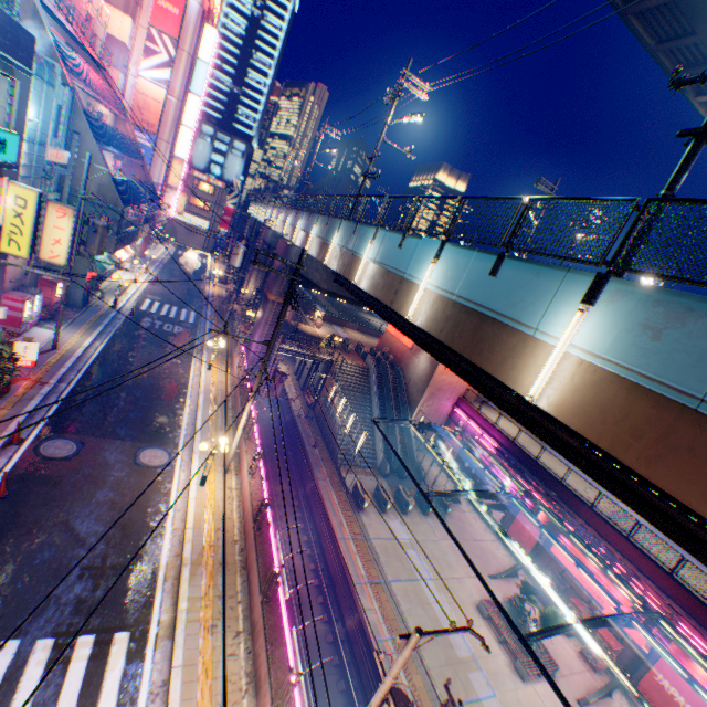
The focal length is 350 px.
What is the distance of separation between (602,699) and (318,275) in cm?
3102

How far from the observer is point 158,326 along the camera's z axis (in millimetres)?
27156

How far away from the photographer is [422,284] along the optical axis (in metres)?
10.7

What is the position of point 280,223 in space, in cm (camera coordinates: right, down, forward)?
(-755, -1334, 3634)

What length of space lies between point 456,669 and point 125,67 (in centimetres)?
5444

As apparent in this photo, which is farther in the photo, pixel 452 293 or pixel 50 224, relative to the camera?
pixel 50 224

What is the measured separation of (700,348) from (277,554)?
13767 mm

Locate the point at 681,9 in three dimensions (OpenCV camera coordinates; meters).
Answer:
(12.04, -12.65, 12.99)

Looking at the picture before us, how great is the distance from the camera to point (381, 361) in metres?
39.5

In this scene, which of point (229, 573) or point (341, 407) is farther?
point (341, 407)

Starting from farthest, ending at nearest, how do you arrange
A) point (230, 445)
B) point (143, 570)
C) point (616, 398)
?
point (230, 445)
point (143, 570)
point (616, 398)

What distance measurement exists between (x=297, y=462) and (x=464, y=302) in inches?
994

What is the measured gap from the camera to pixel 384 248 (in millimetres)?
13719

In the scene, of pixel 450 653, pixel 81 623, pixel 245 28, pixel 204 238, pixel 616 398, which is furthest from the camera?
pixel 245 28

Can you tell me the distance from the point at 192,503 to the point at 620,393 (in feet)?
44.7

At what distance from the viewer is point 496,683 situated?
58.4 feet

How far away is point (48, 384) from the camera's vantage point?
1598 centimetres

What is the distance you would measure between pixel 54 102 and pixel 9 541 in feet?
61.2

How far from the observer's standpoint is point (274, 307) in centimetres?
2786

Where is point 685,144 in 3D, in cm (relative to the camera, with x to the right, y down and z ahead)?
(581, -366, 619)

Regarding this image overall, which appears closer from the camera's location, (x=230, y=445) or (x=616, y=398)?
(x=616, y=398)

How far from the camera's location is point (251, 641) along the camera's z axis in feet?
31.8

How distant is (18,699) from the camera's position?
727cm
